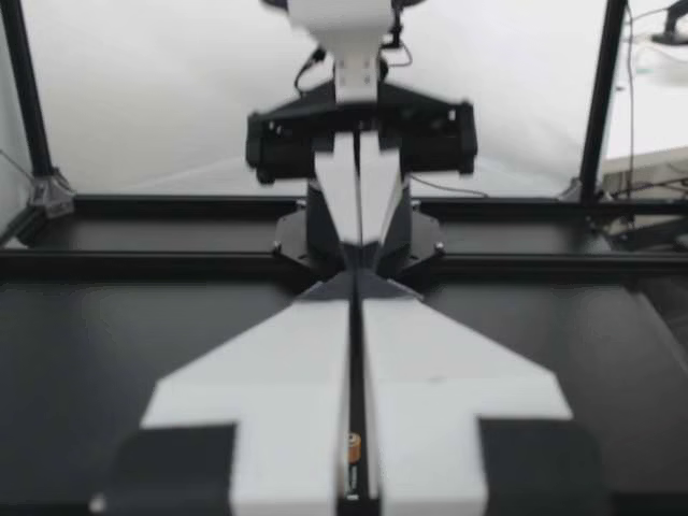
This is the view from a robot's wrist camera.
Prompt: What's the camera depth reading for the spot at column 521, row 309 (cm)?
Response: roughly 70.2 centimeters

Prompt: As seen in the photo, which lies farther from the camera: the spot at column 22, row 415 or the spot at column 554, row 166?
Response: the spot at column 554, row 166

Prompt: camera to the spot at column 550, row 199 longer than camera to the spot at column 198, row 342? Yes or no?
Response: yes

Prompt: Is the spot at column 13, row 66 less than 110 centimeters from the camera? Yes or no?
Response: yes

Prompt: Is the spot at column 72, row 49 at less than 60 centimeters from the camera? Yes or no?
Response: no

Prompt: dist the spot at column 554, row 166 to the spot at column 22, row 415 (cm)?
Response: roughly 72.0 centimeters

Prompt: What distance separates the spot at column 13, row 66 from the spot at column 72, row 49 (cm)?
Response: roughly 7.3 centimeters

